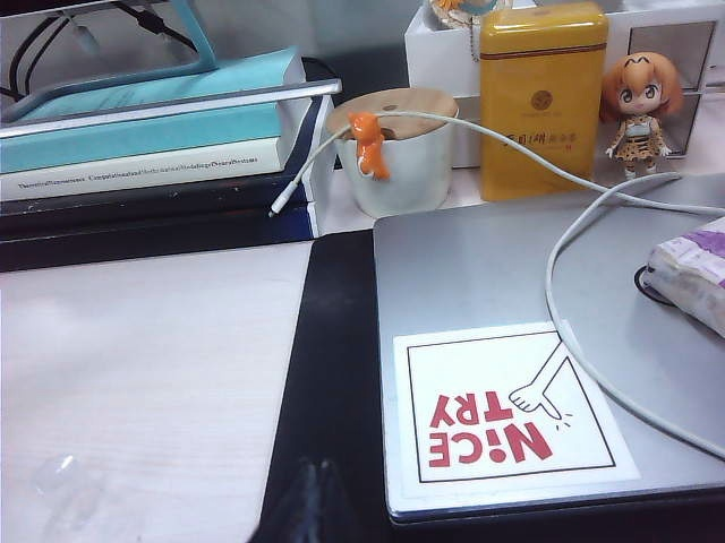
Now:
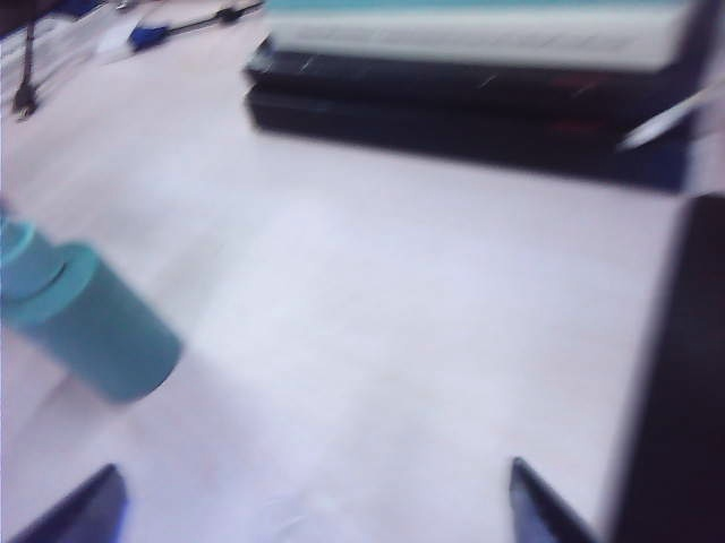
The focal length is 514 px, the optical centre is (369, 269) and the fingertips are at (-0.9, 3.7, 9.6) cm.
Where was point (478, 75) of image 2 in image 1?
[168, 190]
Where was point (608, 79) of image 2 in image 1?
[255, 178]
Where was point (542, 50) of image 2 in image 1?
[205, 169]
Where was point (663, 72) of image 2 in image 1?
[285, 169]
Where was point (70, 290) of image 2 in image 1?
out of view
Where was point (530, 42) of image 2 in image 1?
[198, 165]
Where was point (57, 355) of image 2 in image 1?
out of view
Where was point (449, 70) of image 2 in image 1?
[146, 191]
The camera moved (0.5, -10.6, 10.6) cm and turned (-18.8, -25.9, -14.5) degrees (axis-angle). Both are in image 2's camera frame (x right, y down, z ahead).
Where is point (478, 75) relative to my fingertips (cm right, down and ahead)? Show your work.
Same point in image 1: (168, 190)
Lens distortion: small
Corrected for the turn = (168, 190) rotated by (18.8, 25.9, 14.5) degrees = (451, -11)
Disparity in y = -11 - 75 = -86 px
Pixels from centre = -11 - 269 = -280 px
Depth = (focal length * move down - pixels from centre * move ahead) / disparity = (514 * (-10.6) - (-280) * 10.6) / (-86) = (-5448.4 - (-2968)) / (-86) = -2480.4 / (-86) = 28.8 cm
Right of the camera = (x - centre x) * depth / focal length = (478 - 369) * 28.8 / 514 = 6.1 cm
Down from the camera = (y - centre y) * depth / focal length = (75 - 269) * 28.8 / 514 = -10.9 cm
From the fingertips = (right, down, depth) - fingertips = (6.1, -10.9, 28.8) - (-0.9, 3.7, 9.6) = (7.0, -14.6, 19.2) cm
If I closed now, would that point be between the fingertips? no
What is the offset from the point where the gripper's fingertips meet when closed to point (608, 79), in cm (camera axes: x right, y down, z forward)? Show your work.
Same point in image 1: (255, 178)
Lens distortion: small
Corrected for the turn = (255, 178) rotated by (18.8, 25.9, 14.5) degrees = (547, -17)
Disparity in y = -17 - 79 = -96 px
Pixels from centre = -17 - 269 = -286 px
Depth = (focal length * move down - pixels from centre * move ahead) / disparity = (514 * (-10.6) - (-286) * 10.6) / (-96) = (-5448.4 - (-3031.6)) / (-96) = -2416.8 / (-96) = 25.2 cm
Right of the camera = (x - centre x) * depth / focal length = (608 - 369) * 25.2 / 514 = 11.7 cm
Down from the camera = (y - centre y) * depth / focal length = (79 - 269) * 25.2 / 514 = -9.3 cm
From the fingertips = (right, down, depth) - fingertips = (11.7, -9.3, 25.2) - (-0.9, 3.7, 9.6) = (12.6, -13.0, 15.6) cm
If I closed now, would that point be between the fingertips? no
